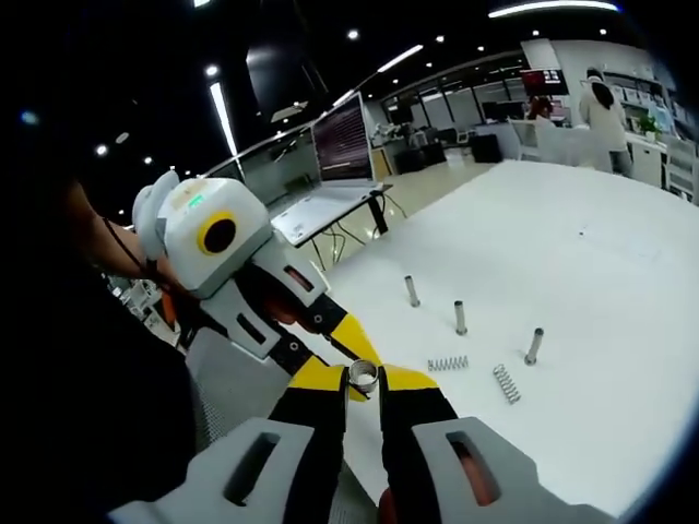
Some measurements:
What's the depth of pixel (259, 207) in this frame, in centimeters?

about 13.4 cm

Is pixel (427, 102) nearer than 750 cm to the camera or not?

yes

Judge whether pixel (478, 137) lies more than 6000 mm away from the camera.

no

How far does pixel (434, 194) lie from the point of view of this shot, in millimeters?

about 2997 mm

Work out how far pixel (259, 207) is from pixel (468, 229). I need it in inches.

about 20.0 in

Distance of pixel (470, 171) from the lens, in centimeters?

about 339.0 cm

